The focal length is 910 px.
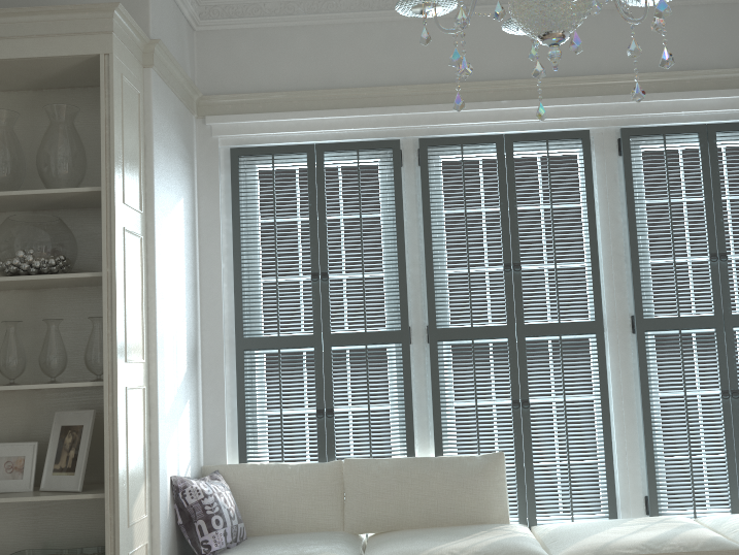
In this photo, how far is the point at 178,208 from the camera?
4250mm

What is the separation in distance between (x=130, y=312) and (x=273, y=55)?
177 centimetres

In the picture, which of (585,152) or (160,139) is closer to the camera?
(160,139)

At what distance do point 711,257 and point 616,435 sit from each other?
1.00 meters

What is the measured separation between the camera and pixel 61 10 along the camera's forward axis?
138 inches

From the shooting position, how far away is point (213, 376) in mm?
4562

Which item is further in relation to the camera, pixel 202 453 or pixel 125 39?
pixel 202 453

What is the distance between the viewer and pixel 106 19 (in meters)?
3.51

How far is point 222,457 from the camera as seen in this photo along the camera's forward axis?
452cm

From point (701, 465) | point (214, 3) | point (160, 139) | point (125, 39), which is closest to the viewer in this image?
point (125, 39)

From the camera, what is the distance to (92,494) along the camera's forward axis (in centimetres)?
338

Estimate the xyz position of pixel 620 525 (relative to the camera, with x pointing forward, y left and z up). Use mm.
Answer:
(4060, -1122, -1106)

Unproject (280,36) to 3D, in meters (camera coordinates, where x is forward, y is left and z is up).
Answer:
(4.72, 0.46, 1.24)

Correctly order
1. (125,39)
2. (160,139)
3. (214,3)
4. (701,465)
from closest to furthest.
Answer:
1. (125,39)
2. (160,139)
3. (701,465)
4. (214,3)

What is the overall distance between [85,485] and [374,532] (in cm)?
138

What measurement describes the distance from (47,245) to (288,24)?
1.86 meters

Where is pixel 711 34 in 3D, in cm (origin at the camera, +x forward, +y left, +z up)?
(462, -175, 124)

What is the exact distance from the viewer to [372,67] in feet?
15.4

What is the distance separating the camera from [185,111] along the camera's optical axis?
446 centimetres

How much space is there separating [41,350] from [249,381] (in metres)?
1.23

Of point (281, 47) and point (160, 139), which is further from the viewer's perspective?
point (281, 47)

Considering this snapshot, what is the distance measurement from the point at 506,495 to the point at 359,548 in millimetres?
760

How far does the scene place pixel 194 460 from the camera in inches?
170
